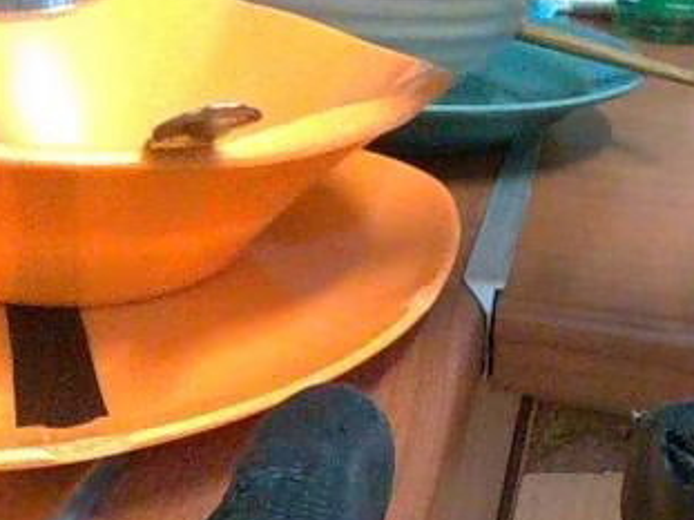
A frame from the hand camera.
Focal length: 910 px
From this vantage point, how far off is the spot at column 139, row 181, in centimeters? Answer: 18 cm
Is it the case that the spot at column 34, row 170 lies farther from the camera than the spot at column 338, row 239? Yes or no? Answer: no
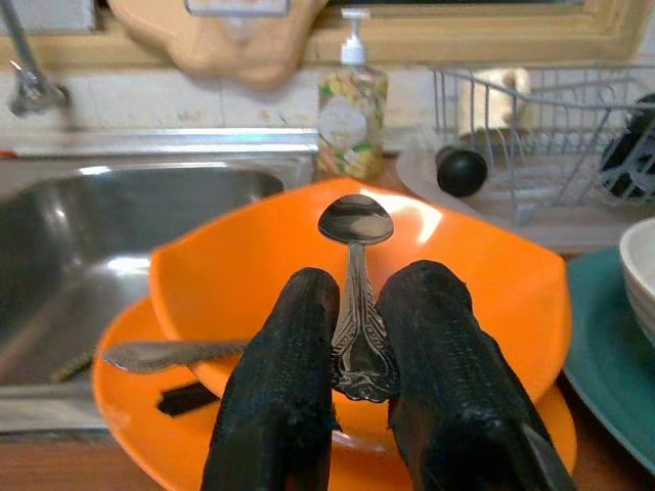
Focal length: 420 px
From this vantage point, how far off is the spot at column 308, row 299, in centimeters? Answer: 8 cm
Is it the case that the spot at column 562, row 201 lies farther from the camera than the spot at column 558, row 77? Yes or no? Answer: no
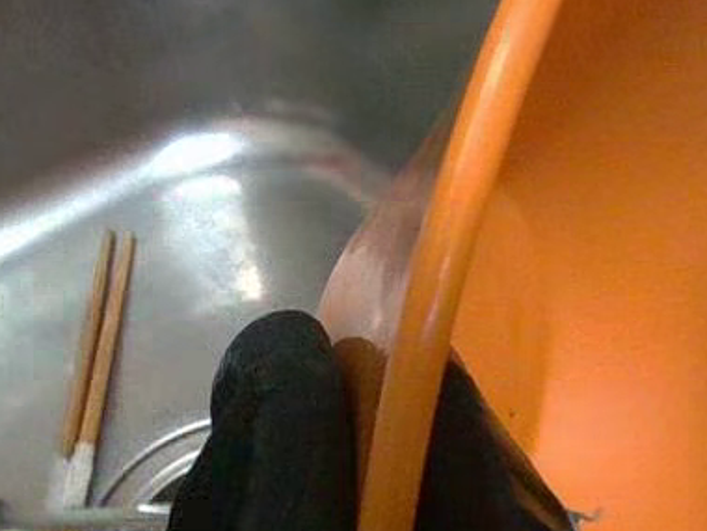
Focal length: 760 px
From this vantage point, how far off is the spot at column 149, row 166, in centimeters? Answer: 34 cm
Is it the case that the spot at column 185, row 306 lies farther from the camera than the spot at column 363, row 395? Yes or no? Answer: yes
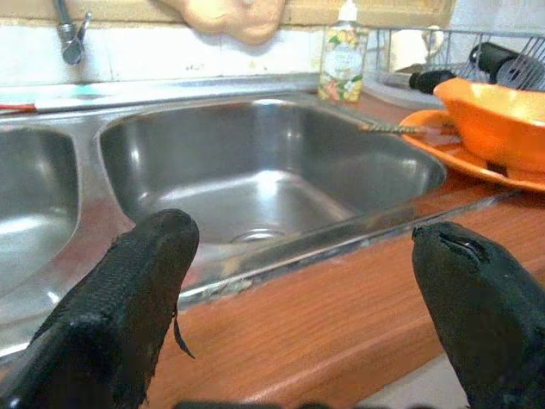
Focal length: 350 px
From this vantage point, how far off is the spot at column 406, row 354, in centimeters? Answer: 18 cm
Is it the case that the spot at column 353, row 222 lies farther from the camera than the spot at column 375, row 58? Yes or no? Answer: no
